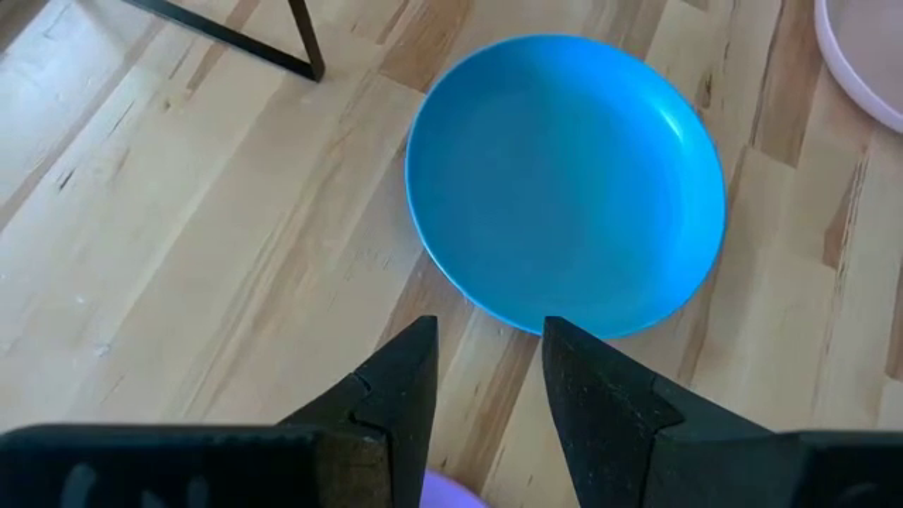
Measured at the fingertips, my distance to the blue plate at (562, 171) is 219 millimetres.
